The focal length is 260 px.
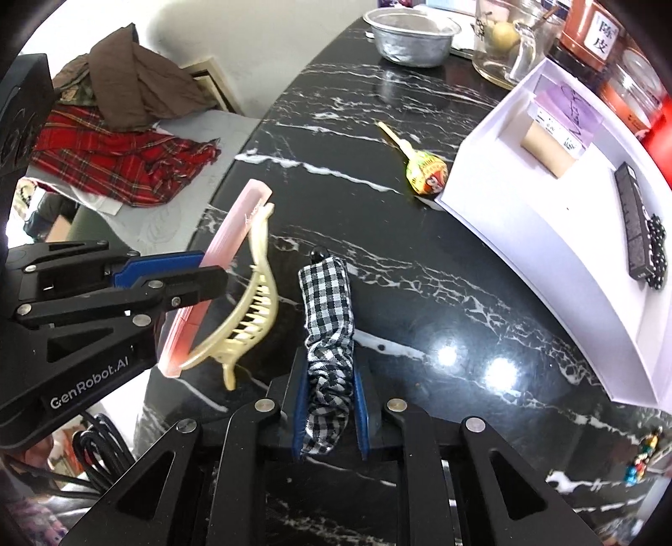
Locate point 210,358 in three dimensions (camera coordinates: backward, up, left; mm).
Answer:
(-161, -50, 84)

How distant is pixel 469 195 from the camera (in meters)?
0.124

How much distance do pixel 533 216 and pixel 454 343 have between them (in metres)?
0.083

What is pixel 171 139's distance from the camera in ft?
1.744

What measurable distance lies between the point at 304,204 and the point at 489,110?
0.640ft

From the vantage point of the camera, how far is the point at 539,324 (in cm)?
12.6

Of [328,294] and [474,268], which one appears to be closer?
[328,294]

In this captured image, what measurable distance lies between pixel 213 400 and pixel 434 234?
0.184 m

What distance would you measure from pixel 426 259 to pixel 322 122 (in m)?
0.142

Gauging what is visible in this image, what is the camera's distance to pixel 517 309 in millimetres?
131

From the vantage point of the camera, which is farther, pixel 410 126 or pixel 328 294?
pixel 410 126

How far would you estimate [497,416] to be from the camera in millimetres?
120

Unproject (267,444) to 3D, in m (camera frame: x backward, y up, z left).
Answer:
(-0.064, -0.046, 0.019)

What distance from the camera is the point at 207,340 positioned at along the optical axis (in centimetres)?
13.4

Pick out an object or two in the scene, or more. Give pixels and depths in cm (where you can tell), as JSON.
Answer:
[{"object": "black marble worktop", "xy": [420, 269], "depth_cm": 14.8}, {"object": "black bar-shaped hair clip", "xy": [634, 227]}, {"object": "black-and-white checked scrunchie", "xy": [327, 303], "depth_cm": 11.2}]

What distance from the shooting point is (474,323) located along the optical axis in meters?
0.136

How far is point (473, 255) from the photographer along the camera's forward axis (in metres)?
0.143
